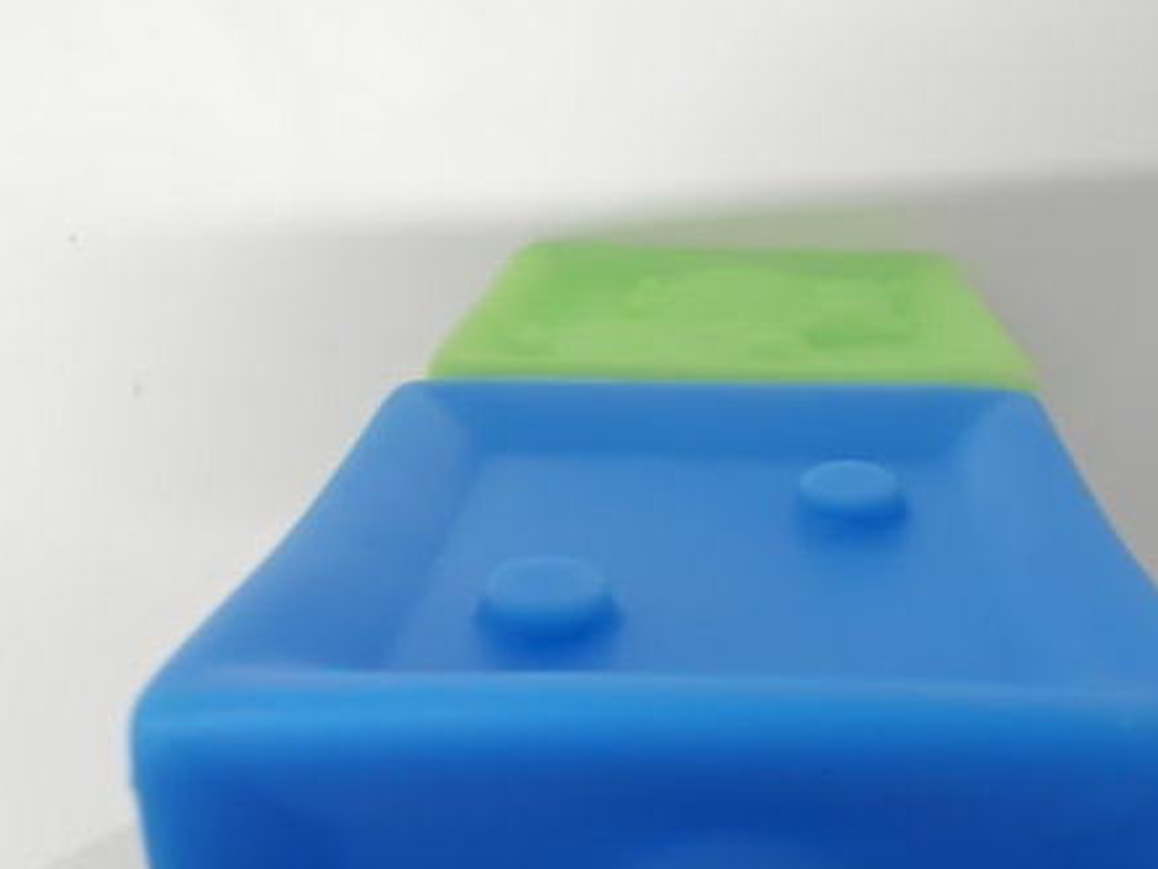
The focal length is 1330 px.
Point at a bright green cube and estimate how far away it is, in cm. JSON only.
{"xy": [579, 308], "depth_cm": 13.2}
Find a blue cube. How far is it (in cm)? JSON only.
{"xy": [660, 699], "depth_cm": 6.9}
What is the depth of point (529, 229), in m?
0.160
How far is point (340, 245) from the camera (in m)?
0.160
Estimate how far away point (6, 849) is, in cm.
18.4
